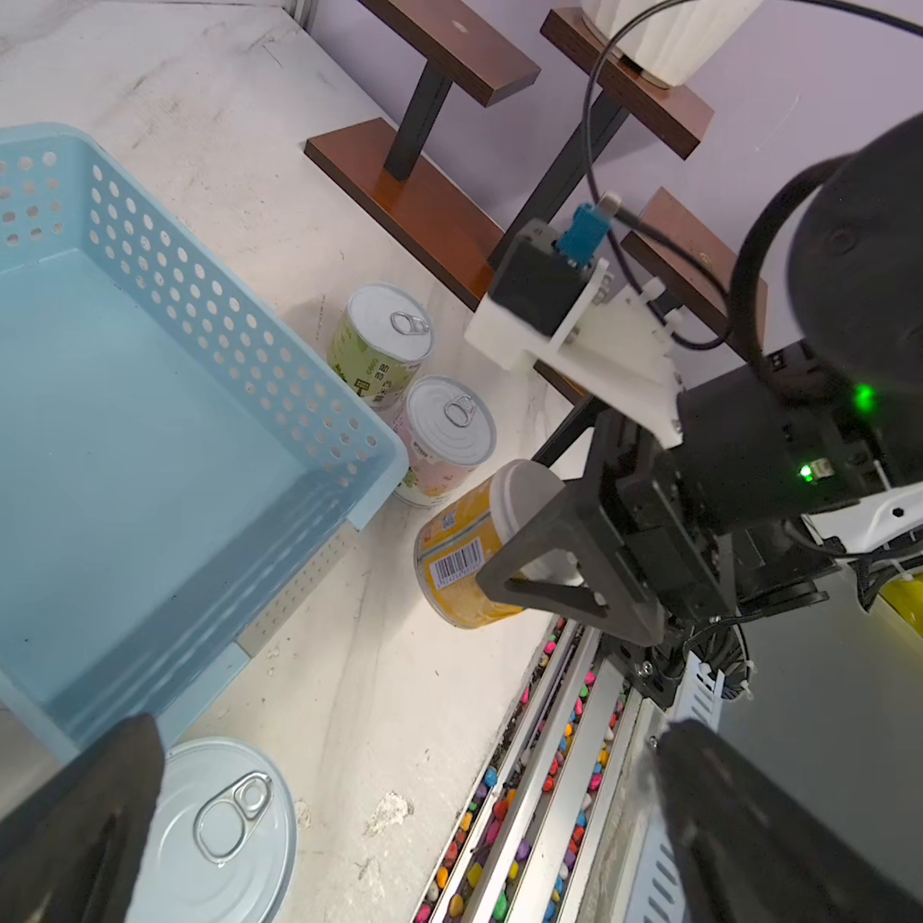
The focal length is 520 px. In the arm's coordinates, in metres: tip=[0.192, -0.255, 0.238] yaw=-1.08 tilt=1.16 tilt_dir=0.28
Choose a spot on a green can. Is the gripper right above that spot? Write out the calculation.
Green can: pixel (385, 335)
Where the gripper would land: (246, 819)
Gap right in the picture: about 0.047 m
Gap up in the picture: about 0.290 m
Picture right, in the arm's axes = (cos(yaw), sin(yaw)) = (cos(-1.08), sin(-1.08)) = (0.471, -0.882)
Picture up, in the arm's axes = (-sin(yaw), cos(yaw)) = (0.882, 0.471)
Move = gap right * picture right + gap up * picture up = 0.047 * (0.471, -0.882) + 0.290 * (0.882, 0.471) = (0.278, 0.095) m
Target = tip + move = (0.192, -0.255) + (0.278, 0.095) = (0.470, -0.160) m
Length of the move = sqrt(0.278^2 + 0.095^2) = 0.294 m
Lined up (within 0.02 m)? 0.294 >= 0.02, so no
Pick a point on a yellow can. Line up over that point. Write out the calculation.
Yellow can: pixel (218, 822)
Where the gripper would land: (246, 819)
Gap right in the picture: about -0.011 m
Gap up in the picture: about -0.002 m
Picture right, in the arm's axes = (cos(yaw), sin(yaw)) = (cos(-1.08), sin(-1.08)) = (0.471, -0.882)
Picture up, in the arm's axes = (-sin(yaw), cos(yaw)) = (0.882, 0.471)
Move = gap right * picture right + gap up * picture up = -0.011 * (0.471, -0.882) + (-0.002) * (0.882, 0.471) = (-0.007, 0.009) m
Target = tip + move = (0.192, -0.255) + (-0.007, 0.009) = (0.185, -0.246) m
Length of the move = sqrt((-0.007)^2 + 0.009^2) = 0.011 m
Lined up before the move (within 0.02 m)? 0.011 < 0.02, so yes
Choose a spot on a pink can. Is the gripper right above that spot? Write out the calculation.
Pink can: pixel (444, 439)
Where the gripper would land: (246, 819)
Gap right in the picture: about 0.098 m
Gap up in the picture: about 0.214 m
Picture right, in the arm's axes = (cos(yaw), sin(yaw)) = (cos(-1.08), sin(-1.08)) = (0.471, -0.882)
Picture up, in the arm's axes = (-sin(yaw), cos(yaw)) = (0.882, 0.471)
Move = gap right * picture right + gap up * picture up = 0.098 * (0.471, -0.882) + 0.214 * (0.882, 0.471) = (0.235, 0.014) m
Target = tip + move = (0.192, -0.255) + (0.235, 0.014) = (0.427, -0.241) m
Length of the move = sqrt(0.235^2 + 0.014^2) = 0.235 m
Lined up (within 0.02 m)? 0.235 >= 0.02, so no
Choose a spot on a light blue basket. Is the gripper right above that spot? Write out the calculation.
Light blue basket: pixel (208, 320)
Where the gripper would land: (246, 819)
Gap right in the picture: about -0.073 m
Gap up in the picture: about 0.260 m
Picture right, in the arm's axes = (cos(yaw), sin(yaw)) = (cos(-1.08), sin(-1.08)) = (0.471, -0.882)
Picture up, in the arm's axes = (-sin(yaw), cos(yaw)) = (0.882, 0.471)
Move = gap right * picture right + gap up * picture up = -0.073 * (0.471, -0.882) + 0.260 * (0.882, 0.471) = (0.195, 0.187) m
Target = tip + move = (0.192, -0.255) + (0.195, 0.187) = (0.387, -0.068) m
Length of the move = sqrt(0.195^2 + 0.187^2) = 0.270 m
Lined up (within 0.02 m)? 0.270 >= 0.02, so no
